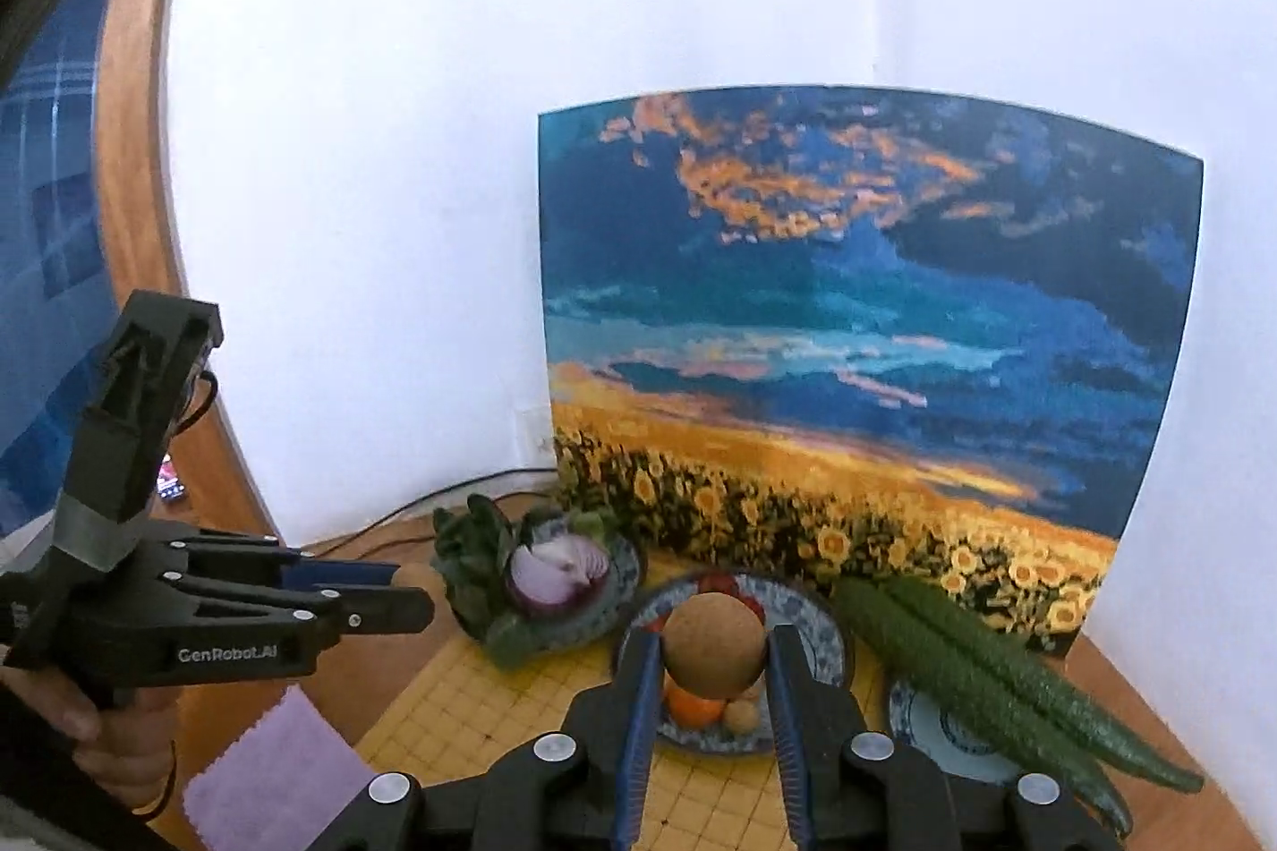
Suppose a leash fixed at the camera lets a toy go as far as the brown fruit at pixel x=713, y=641 at most. Could the toy get to the long cucumber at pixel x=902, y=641?

no

If the brown fruit at pixel x=713, y=641 and the sunflower painting were each packed in a box cut exactly to size, which box would the sunflower painting go into, the smaller box or the bigger box?

the bigger box

Would you advise leaving a bigger empty area for the brown fruit at pixel x=713, y=641 than for the sunflower painting on a desk?

no

Taking the top-left corner as the origin, which would have the minimum y pixel coordinate, the sunflower painting or the long cucumber?

the sunflower painting

From the middle of the image, which direction, left or right, should a sideways sweep go so that it reaches the border having never met the long cucumber?

left

If this photo were rotated 90 degrees counterclockwise, would the long cucumber end up nearer the top or bottom?

top

